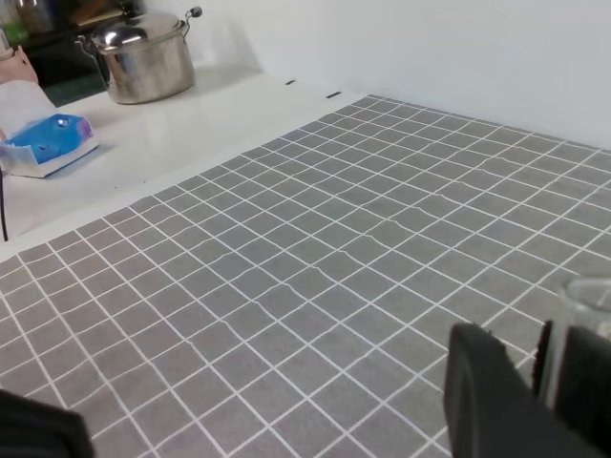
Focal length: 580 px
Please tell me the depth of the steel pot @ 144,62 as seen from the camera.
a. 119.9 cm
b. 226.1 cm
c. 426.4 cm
a
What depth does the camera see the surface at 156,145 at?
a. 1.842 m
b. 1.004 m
b
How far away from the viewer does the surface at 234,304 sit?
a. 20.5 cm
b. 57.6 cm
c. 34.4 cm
b
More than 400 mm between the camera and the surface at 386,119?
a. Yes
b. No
a
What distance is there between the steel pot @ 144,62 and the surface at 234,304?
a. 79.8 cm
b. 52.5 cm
a
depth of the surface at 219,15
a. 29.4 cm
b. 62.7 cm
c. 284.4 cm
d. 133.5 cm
d
